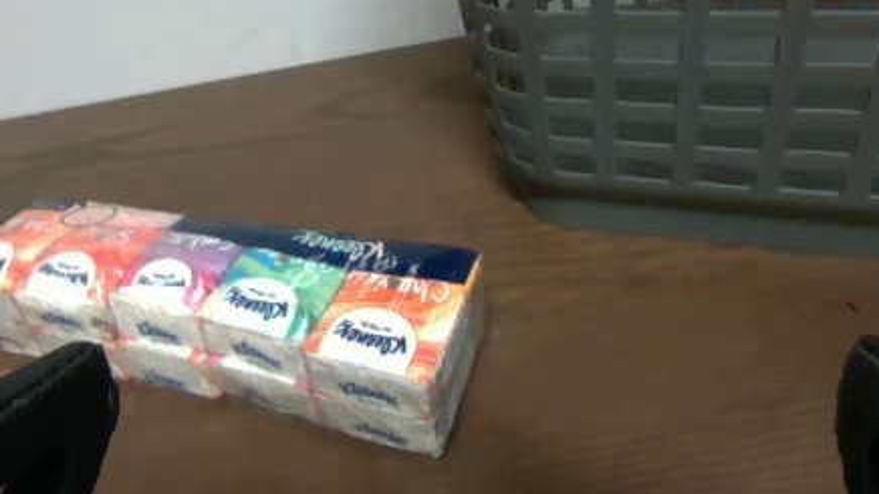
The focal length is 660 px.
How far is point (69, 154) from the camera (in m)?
0.537
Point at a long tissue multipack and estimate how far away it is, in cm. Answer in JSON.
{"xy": [319, 323], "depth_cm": 25.6}
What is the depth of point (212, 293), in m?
0.276
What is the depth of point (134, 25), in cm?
58.5
